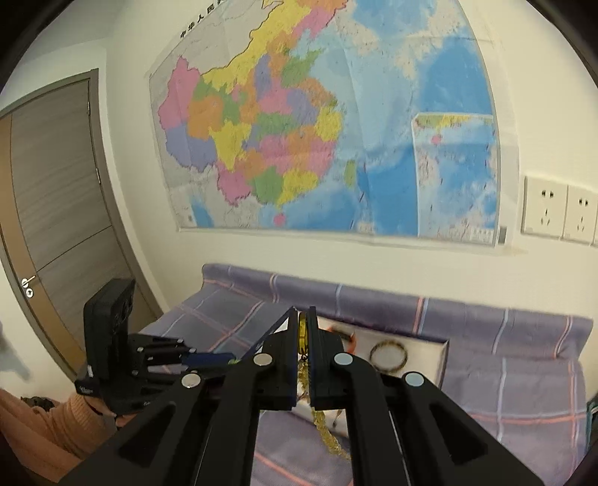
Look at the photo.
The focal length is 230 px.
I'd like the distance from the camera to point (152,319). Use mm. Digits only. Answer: 1350
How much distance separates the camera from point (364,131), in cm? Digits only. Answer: 29.9
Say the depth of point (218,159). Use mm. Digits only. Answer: 493
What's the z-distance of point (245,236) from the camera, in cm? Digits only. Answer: 57.0
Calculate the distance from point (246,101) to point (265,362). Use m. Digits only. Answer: 0.474
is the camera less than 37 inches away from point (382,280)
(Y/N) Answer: Y.
